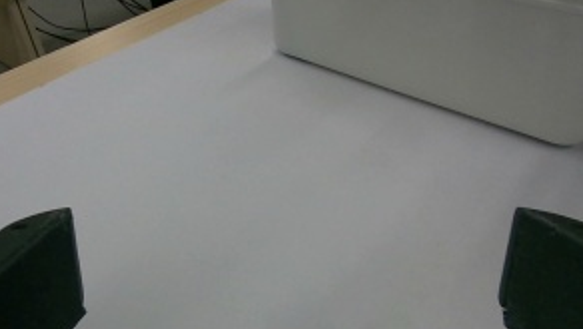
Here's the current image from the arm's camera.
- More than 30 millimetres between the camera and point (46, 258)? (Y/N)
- Y.
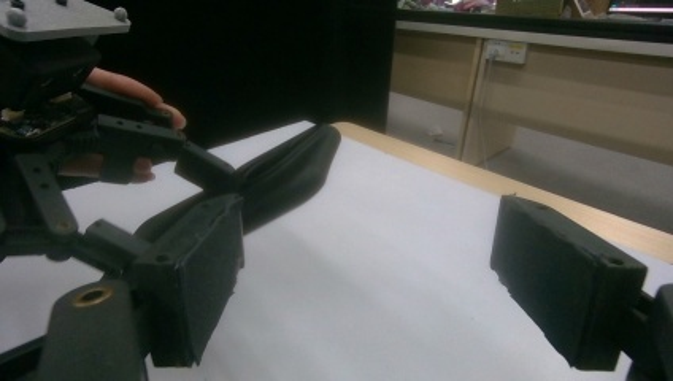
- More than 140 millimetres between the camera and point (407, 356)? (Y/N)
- Y.
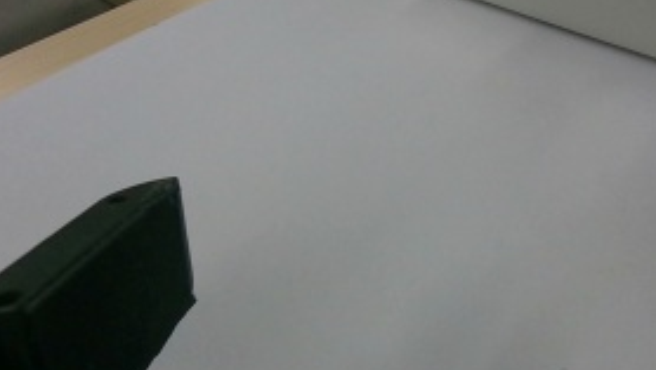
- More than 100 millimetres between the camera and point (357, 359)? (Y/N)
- Y.
